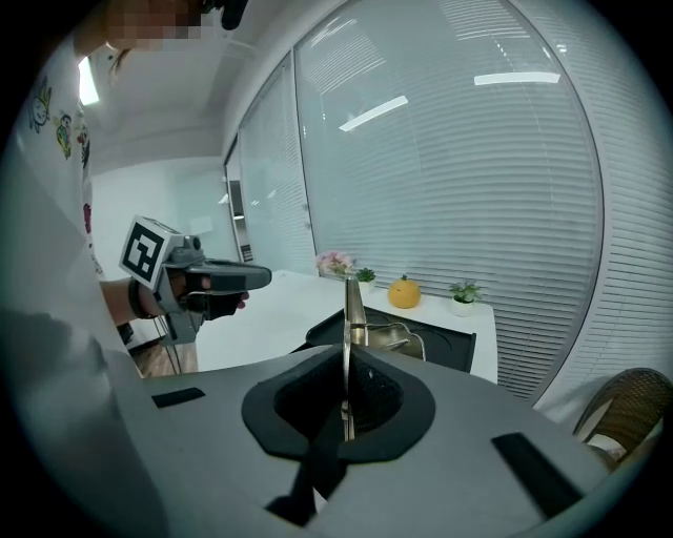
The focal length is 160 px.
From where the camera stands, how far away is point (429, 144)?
336 millimetres

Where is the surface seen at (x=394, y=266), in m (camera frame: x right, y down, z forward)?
(0.181, 0.006, 0.519)

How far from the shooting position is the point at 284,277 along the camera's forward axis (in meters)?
0.88

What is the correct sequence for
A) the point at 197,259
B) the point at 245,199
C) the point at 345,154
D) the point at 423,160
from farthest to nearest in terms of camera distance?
the point at 245,199 → the point at 345,154 → the point at 423,160 → the point at 197,259

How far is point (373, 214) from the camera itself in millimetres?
522

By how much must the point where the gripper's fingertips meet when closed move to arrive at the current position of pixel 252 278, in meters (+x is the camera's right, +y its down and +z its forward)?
(-0.104, -0.035, 0.078)

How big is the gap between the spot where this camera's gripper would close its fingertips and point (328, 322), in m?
0.18

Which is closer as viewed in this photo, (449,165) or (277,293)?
(449,165)

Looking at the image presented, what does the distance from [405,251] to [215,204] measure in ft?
8.35

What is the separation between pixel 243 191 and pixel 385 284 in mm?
1614

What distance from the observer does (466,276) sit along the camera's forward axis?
366 mm

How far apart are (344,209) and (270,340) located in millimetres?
514

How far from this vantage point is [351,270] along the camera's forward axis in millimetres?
620

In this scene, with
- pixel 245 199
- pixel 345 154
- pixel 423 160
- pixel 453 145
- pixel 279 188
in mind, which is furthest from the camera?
pixel 245 199

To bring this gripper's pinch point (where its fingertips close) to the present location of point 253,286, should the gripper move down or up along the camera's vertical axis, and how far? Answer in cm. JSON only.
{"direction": "up", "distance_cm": 2.6}

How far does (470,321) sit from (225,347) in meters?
0.60

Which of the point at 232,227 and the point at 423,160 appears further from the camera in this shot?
the point at 232,227

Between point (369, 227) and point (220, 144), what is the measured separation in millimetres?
2861

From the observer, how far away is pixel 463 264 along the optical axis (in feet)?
1.20

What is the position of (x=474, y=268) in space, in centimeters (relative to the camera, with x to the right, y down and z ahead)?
(35.1, 1.0, 34.6)

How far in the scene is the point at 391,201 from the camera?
46.6cm

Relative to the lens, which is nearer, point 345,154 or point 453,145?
point 453,145

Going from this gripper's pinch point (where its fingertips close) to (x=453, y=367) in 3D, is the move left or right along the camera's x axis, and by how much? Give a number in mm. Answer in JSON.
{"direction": "right", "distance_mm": 144}

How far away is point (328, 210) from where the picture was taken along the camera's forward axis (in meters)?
0.66

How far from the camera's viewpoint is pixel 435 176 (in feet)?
1.16

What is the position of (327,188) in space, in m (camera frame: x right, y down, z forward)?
(-0.058, -0.324, 0.636)

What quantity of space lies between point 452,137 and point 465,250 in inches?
11.81
